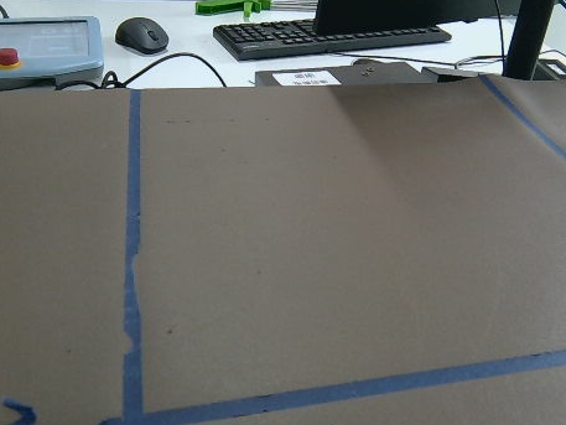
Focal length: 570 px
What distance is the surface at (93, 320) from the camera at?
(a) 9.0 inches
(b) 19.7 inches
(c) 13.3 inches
c
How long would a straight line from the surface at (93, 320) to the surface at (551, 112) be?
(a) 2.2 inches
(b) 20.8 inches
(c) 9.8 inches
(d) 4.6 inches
b
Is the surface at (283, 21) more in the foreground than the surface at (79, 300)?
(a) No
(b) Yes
a
